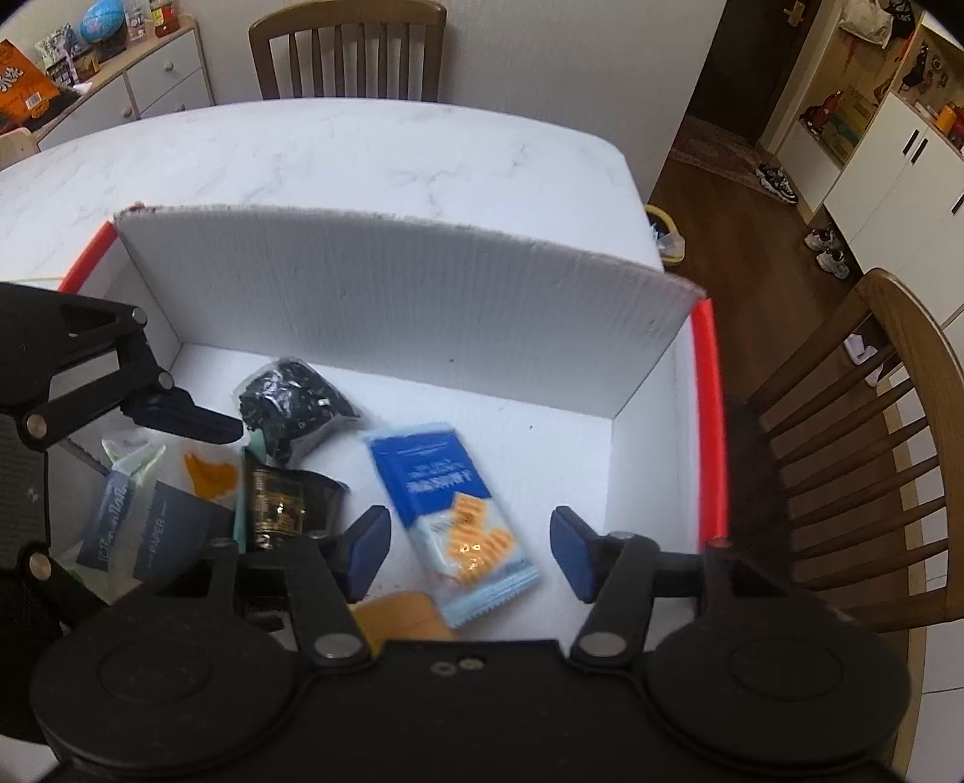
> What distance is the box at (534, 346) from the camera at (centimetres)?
Roughly 20.1 cm.
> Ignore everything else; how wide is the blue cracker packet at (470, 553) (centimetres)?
4.1 cm wide.
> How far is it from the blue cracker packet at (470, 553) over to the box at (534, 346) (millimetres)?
Around 96 mm, point to point.
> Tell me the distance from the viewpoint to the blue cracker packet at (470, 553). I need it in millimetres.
Approximately 188 mm.
